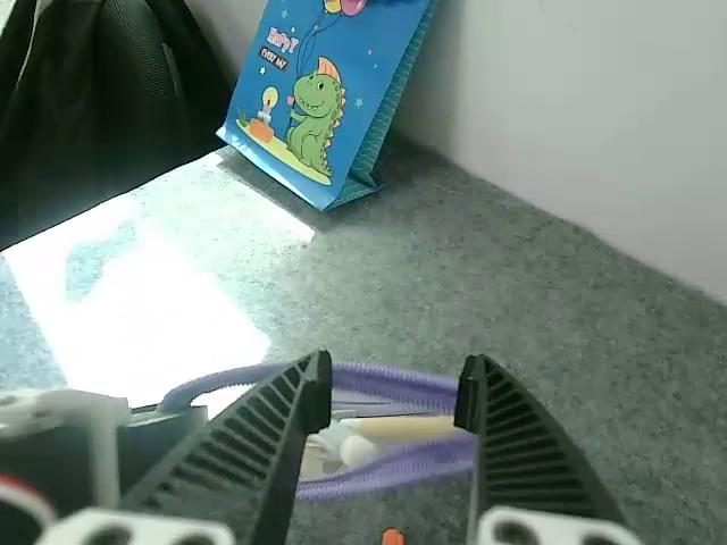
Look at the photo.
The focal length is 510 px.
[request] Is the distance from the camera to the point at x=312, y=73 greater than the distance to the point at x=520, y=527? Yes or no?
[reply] Yes.
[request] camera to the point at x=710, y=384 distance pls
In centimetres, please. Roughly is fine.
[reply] 36
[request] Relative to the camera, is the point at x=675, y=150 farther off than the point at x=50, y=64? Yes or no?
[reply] No.
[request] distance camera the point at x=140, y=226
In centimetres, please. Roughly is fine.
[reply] 51
